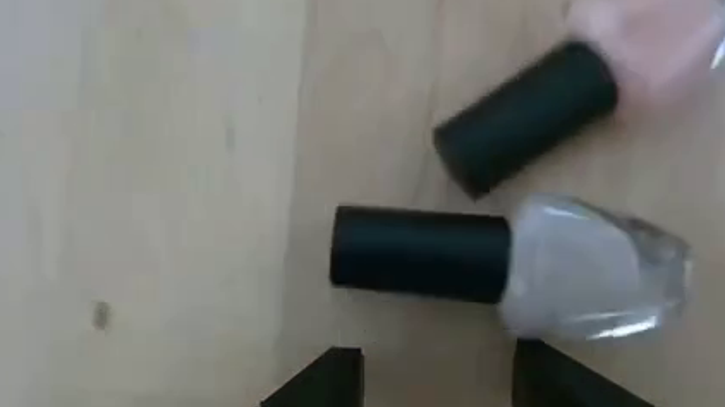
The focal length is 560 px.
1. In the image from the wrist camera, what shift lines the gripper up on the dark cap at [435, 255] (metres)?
Left 0.001 m; up 0.024 m.
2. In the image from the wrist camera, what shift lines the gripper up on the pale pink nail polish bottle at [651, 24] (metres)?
Right 0.036 m; up 0.061 m.
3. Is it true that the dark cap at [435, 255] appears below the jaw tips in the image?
No.
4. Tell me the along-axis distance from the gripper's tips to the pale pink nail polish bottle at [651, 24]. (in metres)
0.007 m.
